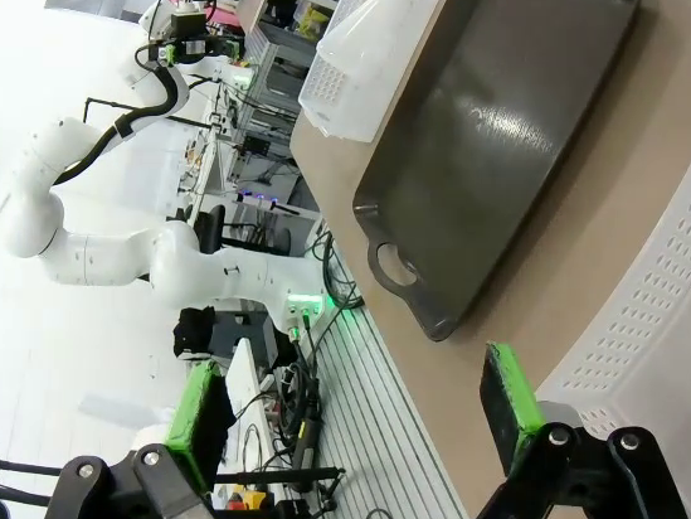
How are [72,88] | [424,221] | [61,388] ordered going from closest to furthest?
[424,221], [61,388], [72,88]

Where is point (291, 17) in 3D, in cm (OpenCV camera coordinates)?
(-49.9, -222.7, 376.6)

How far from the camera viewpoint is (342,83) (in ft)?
2.586

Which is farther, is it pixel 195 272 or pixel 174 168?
pixel 174 168

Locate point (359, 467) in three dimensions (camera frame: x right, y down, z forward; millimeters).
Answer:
(27, 404, 821)

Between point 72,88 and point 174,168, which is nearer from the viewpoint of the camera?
point 174,168

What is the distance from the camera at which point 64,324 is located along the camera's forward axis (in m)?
2.900

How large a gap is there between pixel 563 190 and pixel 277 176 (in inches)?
123.38

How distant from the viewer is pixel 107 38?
11.390 feet

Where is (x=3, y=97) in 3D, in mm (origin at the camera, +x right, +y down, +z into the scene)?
(-3336, -1570, 3336)

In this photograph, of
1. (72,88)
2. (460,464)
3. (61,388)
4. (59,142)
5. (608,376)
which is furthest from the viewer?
(72,88)

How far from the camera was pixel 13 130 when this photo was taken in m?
3.552

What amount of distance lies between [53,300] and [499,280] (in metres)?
3.535

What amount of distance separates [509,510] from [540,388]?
0.202m

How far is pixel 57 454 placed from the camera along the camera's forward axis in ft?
7.196

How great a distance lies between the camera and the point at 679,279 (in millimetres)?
230

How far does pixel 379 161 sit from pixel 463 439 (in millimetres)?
368

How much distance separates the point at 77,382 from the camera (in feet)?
8.621

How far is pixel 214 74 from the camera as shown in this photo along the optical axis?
94.37 inches

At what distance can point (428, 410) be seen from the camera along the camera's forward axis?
0.458 meters

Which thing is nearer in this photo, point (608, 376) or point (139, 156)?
point (608, 376)

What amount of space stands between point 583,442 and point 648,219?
0.832 ft

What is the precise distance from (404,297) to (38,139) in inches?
29.34
